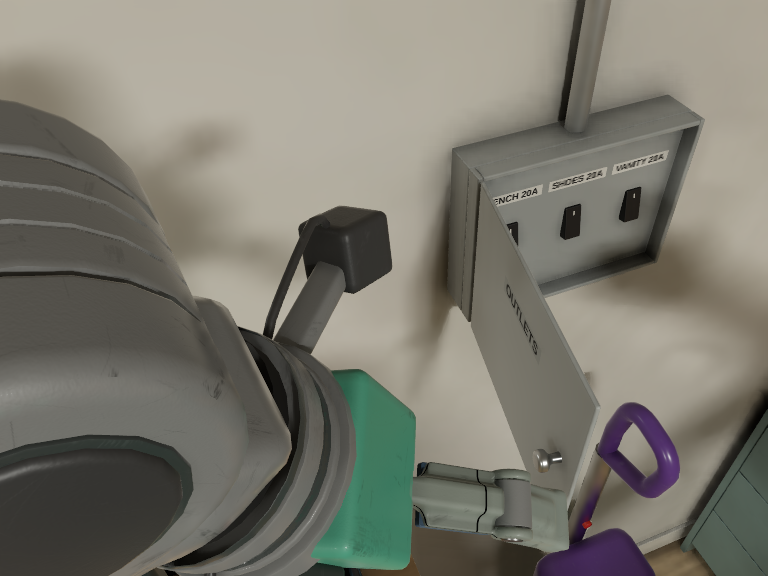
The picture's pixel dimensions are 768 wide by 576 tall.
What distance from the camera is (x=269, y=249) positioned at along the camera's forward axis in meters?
0.65

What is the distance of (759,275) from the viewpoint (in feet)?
3.41

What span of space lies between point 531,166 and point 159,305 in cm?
56.1

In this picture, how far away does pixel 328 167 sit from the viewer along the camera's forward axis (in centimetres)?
61.1

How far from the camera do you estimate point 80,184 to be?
112 mm

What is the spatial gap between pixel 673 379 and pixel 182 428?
4.006 ft

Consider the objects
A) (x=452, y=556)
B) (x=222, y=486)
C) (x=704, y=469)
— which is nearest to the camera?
(x=222, y=486)

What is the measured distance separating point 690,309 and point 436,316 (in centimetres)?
47.5

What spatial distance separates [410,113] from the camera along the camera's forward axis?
0.60 m

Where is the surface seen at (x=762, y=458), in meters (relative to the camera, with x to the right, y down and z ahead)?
(0.826, 0.372, 1.411)

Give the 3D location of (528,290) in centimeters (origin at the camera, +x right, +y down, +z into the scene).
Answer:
(11.6, 0.2, 51.7)

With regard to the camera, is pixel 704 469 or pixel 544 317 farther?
pixel 704 469

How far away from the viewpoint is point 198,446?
10.4 centimetres

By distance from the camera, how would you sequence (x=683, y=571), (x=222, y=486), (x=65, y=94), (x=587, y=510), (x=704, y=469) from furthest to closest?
(x=683, y=571)
(x=704, y=469)
(x=587, y=510)
(x=65, y=94)
(x=222, y=486)

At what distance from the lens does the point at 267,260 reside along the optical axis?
0.66 meters

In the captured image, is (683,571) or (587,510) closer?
(587,510)

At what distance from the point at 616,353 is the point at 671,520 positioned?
0.95 meters

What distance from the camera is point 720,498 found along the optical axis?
1.60 meters

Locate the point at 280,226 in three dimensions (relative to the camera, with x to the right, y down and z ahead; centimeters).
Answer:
(-10.2, -6.1, 63.6)

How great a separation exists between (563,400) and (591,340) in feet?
1.77

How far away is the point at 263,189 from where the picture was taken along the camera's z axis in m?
0.60

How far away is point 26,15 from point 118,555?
1.486 ft

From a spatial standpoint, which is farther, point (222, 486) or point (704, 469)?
point (704, 469)
